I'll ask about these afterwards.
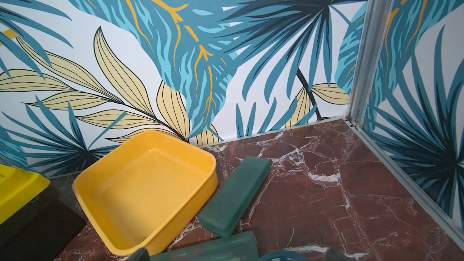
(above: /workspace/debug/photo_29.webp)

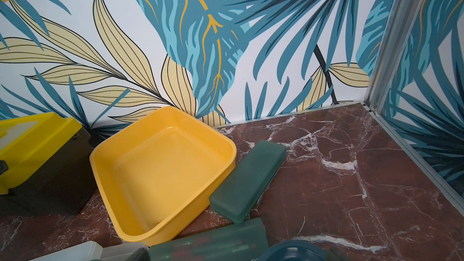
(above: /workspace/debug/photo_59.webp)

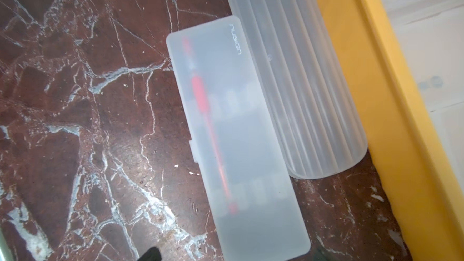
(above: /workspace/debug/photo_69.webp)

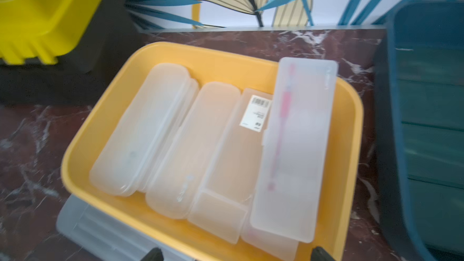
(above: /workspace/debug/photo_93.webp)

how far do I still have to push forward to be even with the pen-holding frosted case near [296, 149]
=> 4.8 in forward.
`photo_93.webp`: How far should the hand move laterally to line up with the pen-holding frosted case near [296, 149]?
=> Estimate: 2.6 in to the right.
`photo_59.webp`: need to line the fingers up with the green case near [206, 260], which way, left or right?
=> Easy: left.
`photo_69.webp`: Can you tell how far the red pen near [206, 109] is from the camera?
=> 6.0 in.
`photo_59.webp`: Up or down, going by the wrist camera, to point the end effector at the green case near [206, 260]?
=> Down in the wrist-cam view.
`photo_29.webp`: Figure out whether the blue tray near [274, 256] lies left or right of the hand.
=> Right, that's it.
